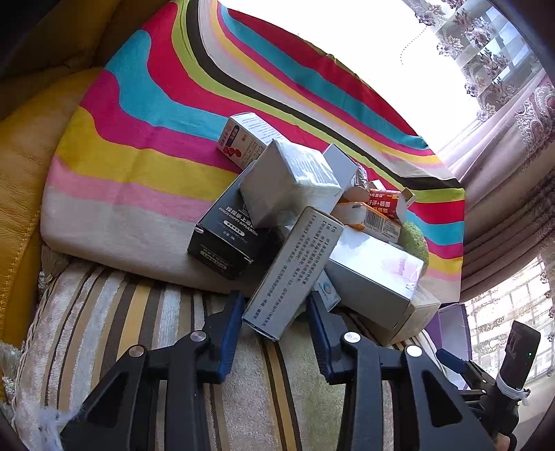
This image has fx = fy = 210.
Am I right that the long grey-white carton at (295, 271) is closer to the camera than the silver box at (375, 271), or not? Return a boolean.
true
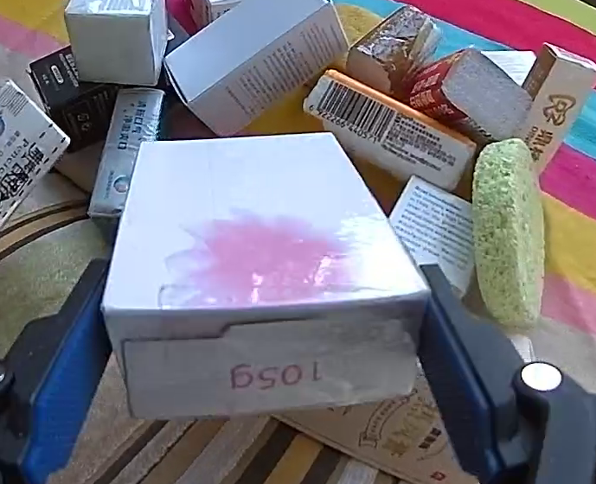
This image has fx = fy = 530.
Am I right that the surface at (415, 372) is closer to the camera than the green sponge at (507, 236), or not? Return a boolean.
true
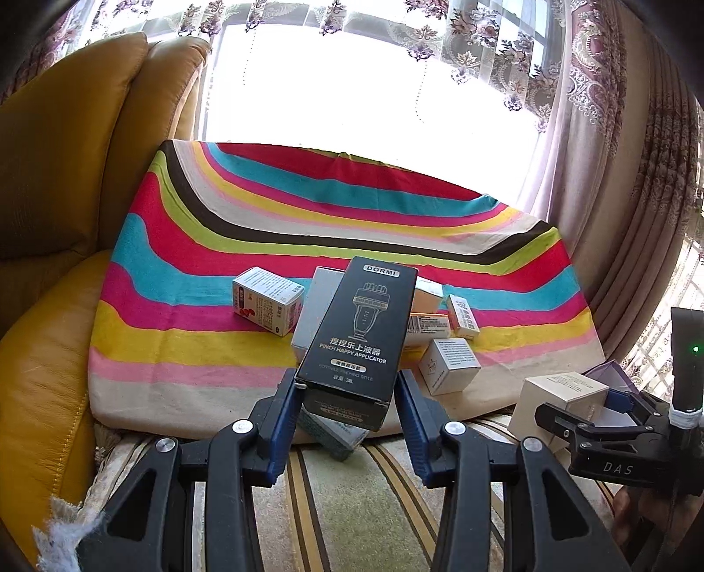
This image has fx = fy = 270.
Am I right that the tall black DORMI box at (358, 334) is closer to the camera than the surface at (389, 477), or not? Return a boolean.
true
